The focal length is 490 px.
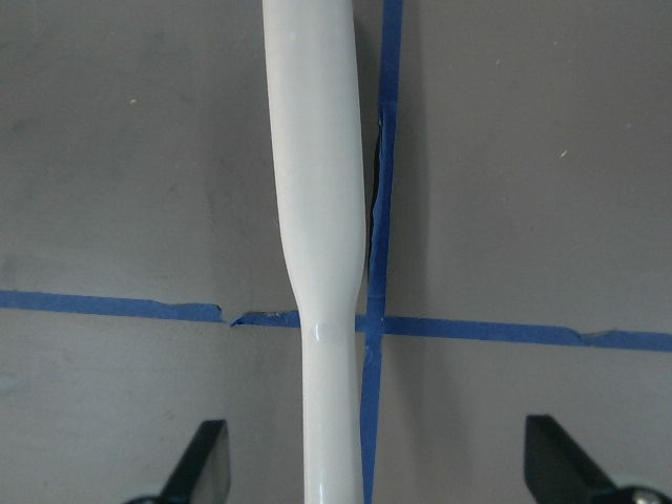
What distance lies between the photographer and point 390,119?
253 millimetres

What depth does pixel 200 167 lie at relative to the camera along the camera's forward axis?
260 mm

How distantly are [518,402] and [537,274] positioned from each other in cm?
6.9

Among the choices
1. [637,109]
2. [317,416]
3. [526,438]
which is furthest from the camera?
[637,109]

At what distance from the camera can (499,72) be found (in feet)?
0.821

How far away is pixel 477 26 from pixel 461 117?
0.046 meters

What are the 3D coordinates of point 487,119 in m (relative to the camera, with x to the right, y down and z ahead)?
(0.078, -0.070, 0.252)

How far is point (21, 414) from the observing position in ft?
0.892

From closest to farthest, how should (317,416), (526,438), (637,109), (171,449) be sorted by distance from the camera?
(526,438) → (317,416) → (637,109) → (171,449)

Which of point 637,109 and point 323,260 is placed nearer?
point 323,260

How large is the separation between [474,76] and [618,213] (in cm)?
10.3

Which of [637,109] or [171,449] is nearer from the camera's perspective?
[637,109]

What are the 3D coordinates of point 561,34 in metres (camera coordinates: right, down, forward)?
(0.114, -0.112, 0.248)

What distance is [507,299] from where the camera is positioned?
0.839 feet

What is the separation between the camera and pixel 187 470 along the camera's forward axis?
110 millimetres

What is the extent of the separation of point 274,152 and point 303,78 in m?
0.034

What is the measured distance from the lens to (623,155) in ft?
0.820

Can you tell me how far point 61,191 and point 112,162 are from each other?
33 mm

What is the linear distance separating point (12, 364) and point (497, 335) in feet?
0.874

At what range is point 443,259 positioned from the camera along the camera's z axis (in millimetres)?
256

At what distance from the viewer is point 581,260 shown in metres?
0.253

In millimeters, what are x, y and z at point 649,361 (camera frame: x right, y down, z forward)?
(163, 56, 254)

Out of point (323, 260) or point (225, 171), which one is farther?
point (225, 171)
